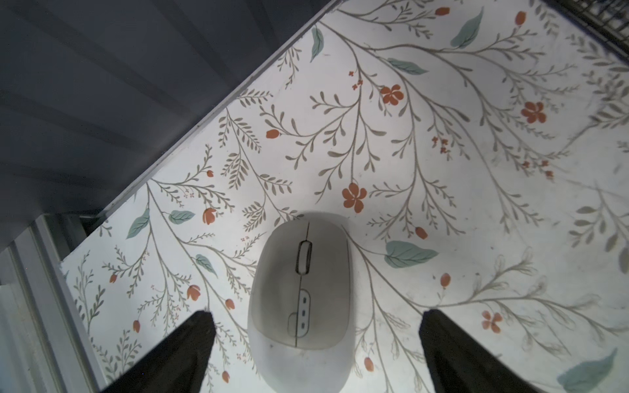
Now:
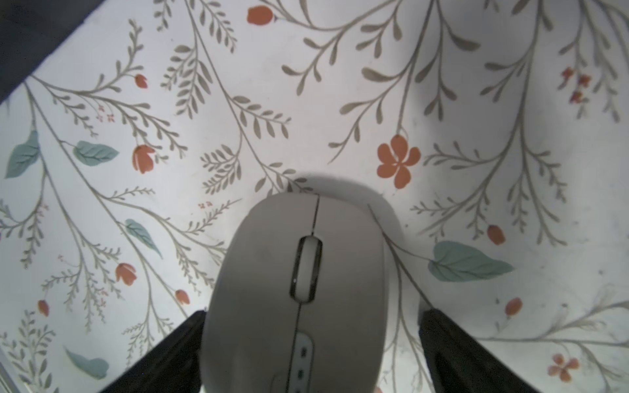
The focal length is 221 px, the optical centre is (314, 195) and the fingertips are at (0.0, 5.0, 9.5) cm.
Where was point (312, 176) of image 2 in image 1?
[306, 212]
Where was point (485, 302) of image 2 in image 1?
[426, 279]
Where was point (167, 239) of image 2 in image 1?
[221, 264]
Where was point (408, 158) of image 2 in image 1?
[359, 194]
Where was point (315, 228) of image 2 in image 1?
[307, 237]
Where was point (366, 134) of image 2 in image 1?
[334, 185]
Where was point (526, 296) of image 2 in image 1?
[451, 271]
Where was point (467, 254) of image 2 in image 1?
[407, 248]
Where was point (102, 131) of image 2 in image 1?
[186, 203]
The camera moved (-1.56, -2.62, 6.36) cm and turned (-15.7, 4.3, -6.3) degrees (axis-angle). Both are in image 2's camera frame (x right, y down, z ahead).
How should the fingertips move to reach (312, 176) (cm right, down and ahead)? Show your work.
Match in image 1: (306, 212)
Lens distortion: small, but non-square pixels can throw off triangulation
Estimated depth ~ 9.7 cm
Right of the camera = (x - centre x) * depth / focal length = (312 - 314) * 9.7 / 221 = -0.1 cm
Down from the camera = (y - centre y) * depth / focal length = (176 - 195) * 9.7 / 221 = -0.8 cm
Offset = (right, down, depth) - fingertips = (-0.1, -0.8, 9.7) - (0.0, 5.0, 9.5) = (-0.1, -5.8, 0.2) cm
Between the fingers? no
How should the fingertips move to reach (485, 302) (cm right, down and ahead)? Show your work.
Match in image 1: (426, 279)
Lens distortion: small
Without the rotation = (426, 279) rotated by (15.7, -4.3, 6.3) degrees = (394, 223)
Disparity in x = 394 - 485 = -91 px
Pixels from centre = 394 - 314 = 80 px
Depth = (focal length * move right - pixels from centre * move ahead) / disparity = (221 * (-1.56) - 80 * 6.36) / (-91) = (-344.76 - 508.8) / (-91) = -853.56 / (-91) = 9.4 cm
Right of the camera ~ 7.3 cm
Down from the camera ~ 4.3 cm
Offset = (right, down, depth) - fingertips = (7.3, 4.3, 9.4) - (0.0, 5.0, 9.5) = (7.3, -0.7, -0.1) cm
Between the fingers? no
